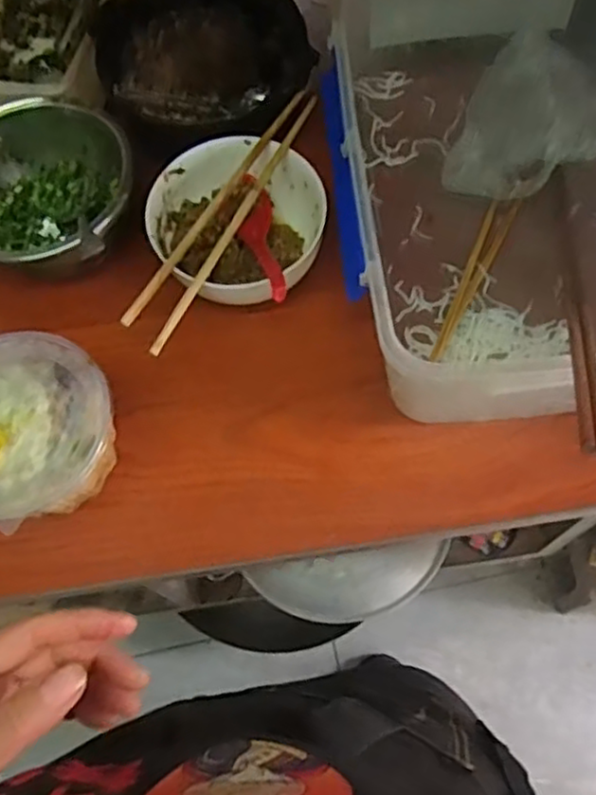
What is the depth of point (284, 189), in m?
0.583
